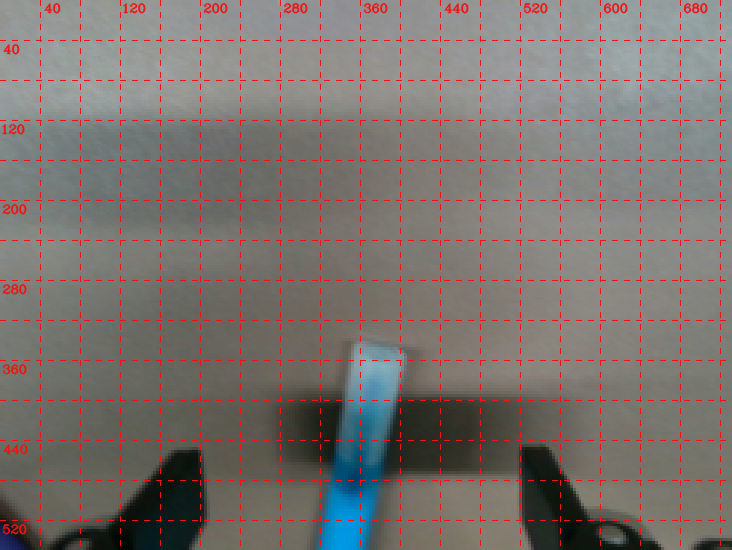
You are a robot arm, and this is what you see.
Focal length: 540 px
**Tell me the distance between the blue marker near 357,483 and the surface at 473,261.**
7.4 cm.

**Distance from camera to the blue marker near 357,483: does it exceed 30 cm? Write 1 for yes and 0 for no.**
0

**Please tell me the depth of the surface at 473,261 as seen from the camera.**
14.9 cm.

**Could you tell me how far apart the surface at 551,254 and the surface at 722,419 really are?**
7.4 cm.

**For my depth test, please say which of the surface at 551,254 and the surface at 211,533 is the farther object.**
The surface at 211,533.

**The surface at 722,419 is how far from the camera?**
15.5 cm.

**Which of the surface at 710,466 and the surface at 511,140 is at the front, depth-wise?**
The surface at 511,140.

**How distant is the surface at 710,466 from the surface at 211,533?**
16.2 cm.

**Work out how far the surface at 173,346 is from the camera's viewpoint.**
16.6 cm.

